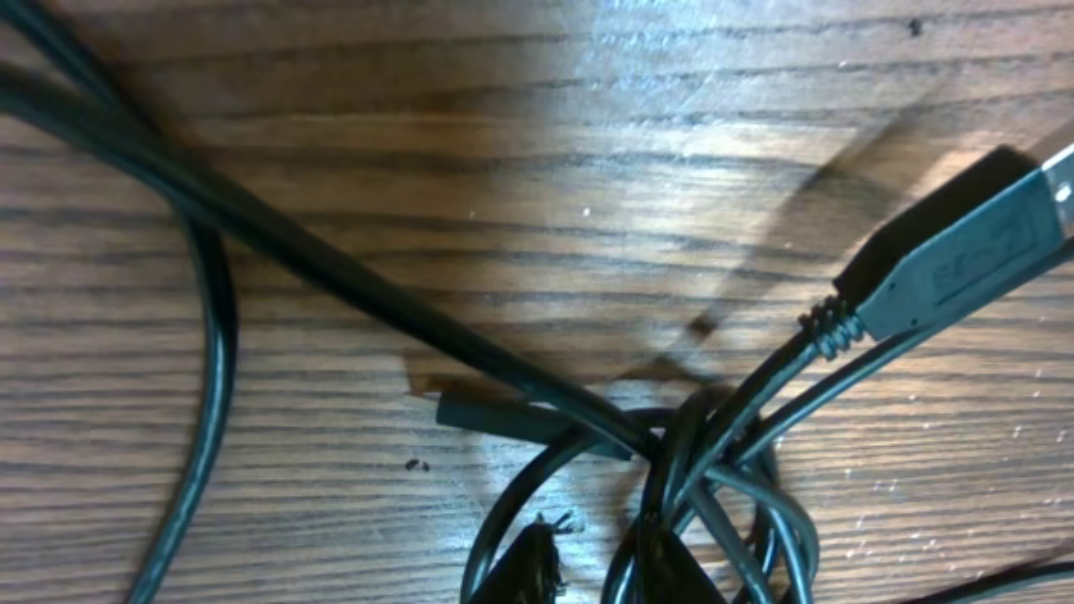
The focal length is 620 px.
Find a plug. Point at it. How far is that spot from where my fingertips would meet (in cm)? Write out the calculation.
Where the fingertips would meet: pixel (599, 557), depth ≈ 9.5 cm
Plug: pixel (933, 265), depth ≈ 8.3 cm
Ahead = object depth − fingertip depth = 8.3 − 9.5 = -1.2 cm
Right of the fingertips ≈ 4.5 cm
Down from the fingertips ≈ -4.4 cm
Distance = √(ahead² + right² + down²) = √((-1.2)² + 4.5² + (-4.4)²) = 6.4 cm
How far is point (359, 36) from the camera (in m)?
0.088
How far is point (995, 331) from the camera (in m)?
0.128
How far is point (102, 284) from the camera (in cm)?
9.6
